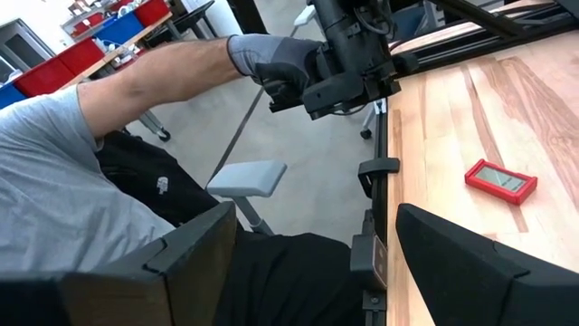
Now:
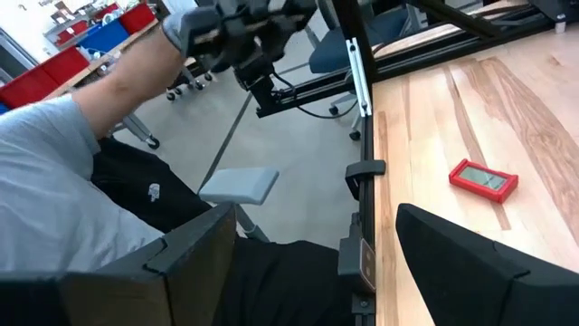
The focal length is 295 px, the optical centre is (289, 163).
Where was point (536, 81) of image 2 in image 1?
[559, 82]
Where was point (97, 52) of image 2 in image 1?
[112, 44]
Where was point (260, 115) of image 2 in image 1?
[273, 110]
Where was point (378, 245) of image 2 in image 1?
[390, 243]
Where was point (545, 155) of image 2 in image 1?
[566, 157]
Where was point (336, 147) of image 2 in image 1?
[348, 143]
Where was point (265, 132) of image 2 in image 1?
[277, 127]
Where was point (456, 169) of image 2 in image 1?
[472, 170]
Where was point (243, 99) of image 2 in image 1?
[255, 93]
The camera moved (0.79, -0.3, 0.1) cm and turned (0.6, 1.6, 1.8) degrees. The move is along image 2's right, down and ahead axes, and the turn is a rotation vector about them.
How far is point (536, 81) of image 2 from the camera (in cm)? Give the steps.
Match in image 1: (559, 82)
Lens distortion: small
With the camera's turn undone = (559, 82) rotated by (-0.6, -1.6, -1.8) degrees = (541, 79)
Disparity in x = 541 - 536 = 5 px, too small to triangulate
Estimated depth ~ 42.9 cm
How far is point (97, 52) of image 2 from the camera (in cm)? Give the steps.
Match in image 1: (112, 44)
Lens distortion: small
With the camera's turn undone = (112, 44) rotated by (-0.6, -1.6, -1.8) degrees = (98, 51)
Disparity in x = 98 - 97 = 1 px, too small to triangulate
Estimated depth ~ 281.6 cm
